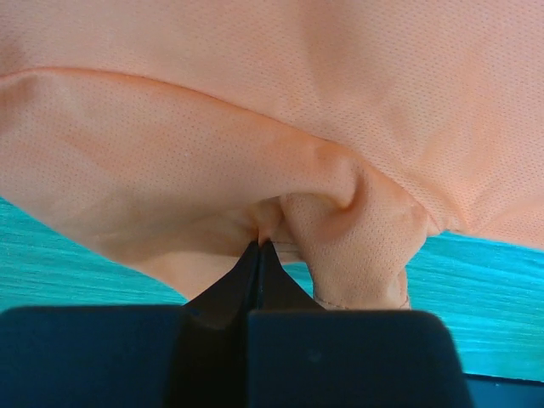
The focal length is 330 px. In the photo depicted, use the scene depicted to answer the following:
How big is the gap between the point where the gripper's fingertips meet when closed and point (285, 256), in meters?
0.012

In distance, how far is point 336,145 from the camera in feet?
0.379

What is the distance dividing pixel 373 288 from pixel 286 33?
9.5cm

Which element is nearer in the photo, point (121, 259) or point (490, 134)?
point (490, 134)

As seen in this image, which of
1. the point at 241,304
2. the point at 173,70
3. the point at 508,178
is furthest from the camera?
the point at 508,178

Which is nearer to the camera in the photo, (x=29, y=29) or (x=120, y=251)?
(x=29, y=29)

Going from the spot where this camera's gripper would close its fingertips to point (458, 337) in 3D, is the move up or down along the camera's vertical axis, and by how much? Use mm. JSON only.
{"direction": "down", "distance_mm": 66}

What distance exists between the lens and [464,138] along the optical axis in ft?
0.390

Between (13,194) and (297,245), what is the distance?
10.2 centimetres

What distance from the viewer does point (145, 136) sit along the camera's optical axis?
0.348ft

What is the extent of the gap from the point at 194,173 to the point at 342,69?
0.058 m

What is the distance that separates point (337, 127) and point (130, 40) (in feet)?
0.224

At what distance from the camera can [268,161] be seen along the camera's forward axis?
11.2cm

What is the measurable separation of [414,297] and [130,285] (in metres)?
0.150

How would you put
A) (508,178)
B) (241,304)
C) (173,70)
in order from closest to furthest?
1. (241,304)
2. (173,70)
3. (508,178)

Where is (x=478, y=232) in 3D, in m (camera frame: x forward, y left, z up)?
(0.142, -0.088, -0.010)

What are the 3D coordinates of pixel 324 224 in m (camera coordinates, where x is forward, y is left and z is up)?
(0.124, -0.019, -0.006)

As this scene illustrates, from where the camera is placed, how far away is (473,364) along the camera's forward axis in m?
0.239

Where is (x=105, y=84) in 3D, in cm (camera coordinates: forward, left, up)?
(9.9, 5.0, 3.7)

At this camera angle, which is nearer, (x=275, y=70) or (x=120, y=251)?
(x=275, y=70)

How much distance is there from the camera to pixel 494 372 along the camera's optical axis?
0.821ft

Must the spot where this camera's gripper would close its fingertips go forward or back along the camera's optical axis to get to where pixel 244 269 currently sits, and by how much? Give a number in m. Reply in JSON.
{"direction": "back", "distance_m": 0.040}

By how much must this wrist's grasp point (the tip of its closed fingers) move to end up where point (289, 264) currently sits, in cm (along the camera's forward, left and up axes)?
(0.9, -1.4, -0.8)

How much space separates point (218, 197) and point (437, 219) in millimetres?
87

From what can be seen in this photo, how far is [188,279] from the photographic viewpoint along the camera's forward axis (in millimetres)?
152

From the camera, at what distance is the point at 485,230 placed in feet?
0.468

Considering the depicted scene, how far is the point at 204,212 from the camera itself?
125 mm
